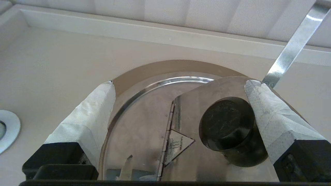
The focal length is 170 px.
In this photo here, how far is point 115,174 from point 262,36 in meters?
0.34

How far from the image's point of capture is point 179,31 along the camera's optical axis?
1.010 feet

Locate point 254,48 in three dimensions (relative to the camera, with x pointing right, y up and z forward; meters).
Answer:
(0.170, 0.091, 0.321)

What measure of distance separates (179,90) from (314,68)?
0.29 m

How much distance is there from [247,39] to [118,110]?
26.9 cm

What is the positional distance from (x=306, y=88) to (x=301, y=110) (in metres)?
0.06

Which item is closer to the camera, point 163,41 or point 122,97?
point 122,97

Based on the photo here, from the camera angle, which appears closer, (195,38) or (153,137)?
(153,137)

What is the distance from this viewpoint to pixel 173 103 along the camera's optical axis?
227 millimetres

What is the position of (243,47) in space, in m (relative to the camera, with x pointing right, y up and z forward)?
(0.149, 0.092, 0.321)

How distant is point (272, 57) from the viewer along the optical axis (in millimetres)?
332

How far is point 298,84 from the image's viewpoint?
11.58 inches

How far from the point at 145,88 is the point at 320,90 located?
30.2 centimetres

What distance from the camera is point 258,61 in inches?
12.69

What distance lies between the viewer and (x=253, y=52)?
12.84 inches

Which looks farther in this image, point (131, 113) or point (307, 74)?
point (307, 74)

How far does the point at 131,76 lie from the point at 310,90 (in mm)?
303

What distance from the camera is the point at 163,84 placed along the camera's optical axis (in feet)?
0.80

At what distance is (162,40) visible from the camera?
31.8 cm

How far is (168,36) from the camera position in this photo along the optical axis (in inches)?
12.32

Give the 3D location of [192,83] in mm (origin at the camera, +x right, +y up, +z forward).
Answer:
(40, 18, 257)
